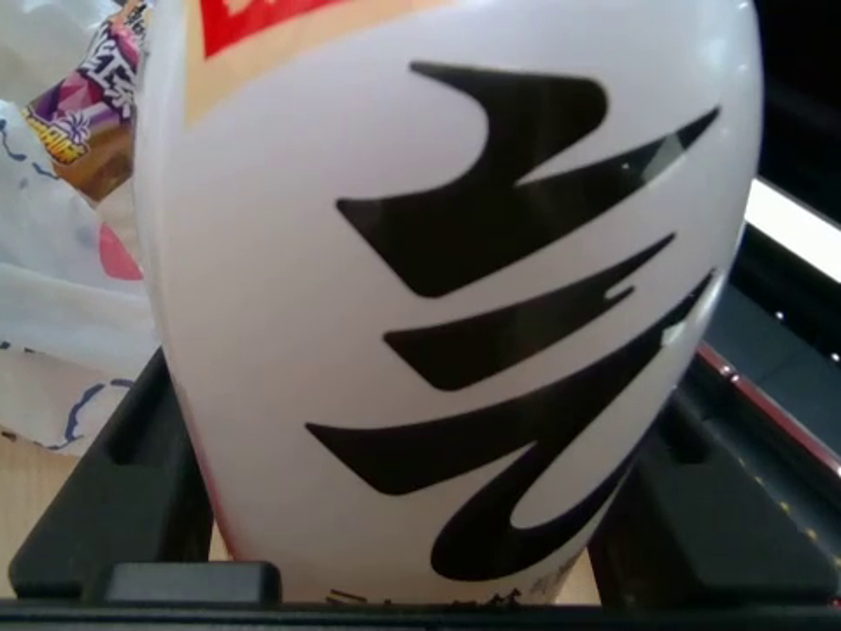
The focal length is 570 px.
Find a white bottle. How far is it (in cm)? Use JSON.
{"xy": [444, 174], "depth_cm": 5.1}
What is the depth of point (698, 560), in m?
0.066
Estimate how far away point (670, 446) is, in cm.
8.6
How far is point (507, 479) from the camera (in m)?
0.067
